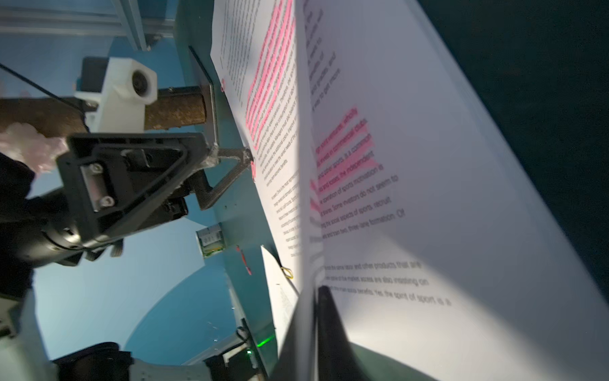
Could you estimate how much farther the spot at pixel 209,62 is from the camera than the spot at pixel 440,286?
9 inches.
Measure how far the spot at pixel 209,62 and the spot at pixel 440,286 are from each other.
14 inches.
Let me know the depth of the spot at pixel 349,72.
4 inches.
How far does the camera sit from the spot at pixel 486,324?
3 inches.
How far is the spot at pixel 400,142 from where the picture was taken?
3 inches.
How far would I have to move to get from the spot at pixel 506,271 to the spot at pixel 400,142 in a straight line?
2 inches.
